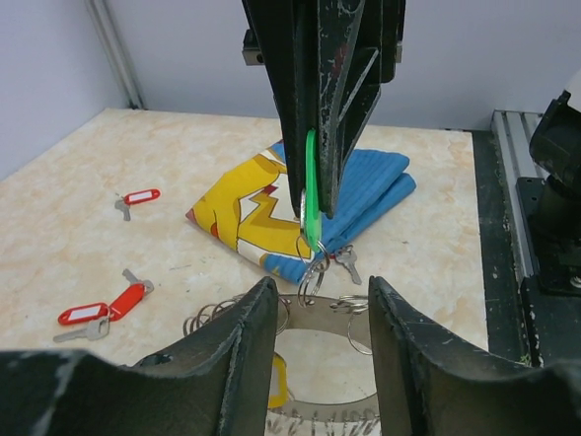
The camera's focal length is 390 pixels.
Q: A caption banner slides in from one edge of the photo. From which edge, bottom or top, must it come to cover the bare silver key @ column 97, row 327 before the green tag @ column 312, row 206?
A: Bottom.
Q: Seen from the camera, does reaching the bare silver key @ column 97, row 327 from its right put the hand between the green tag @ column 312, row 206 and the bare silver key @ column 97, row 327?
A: Yes.
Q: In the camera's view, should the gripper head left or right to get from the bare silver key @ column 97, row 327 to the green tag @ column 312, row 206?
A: Right.
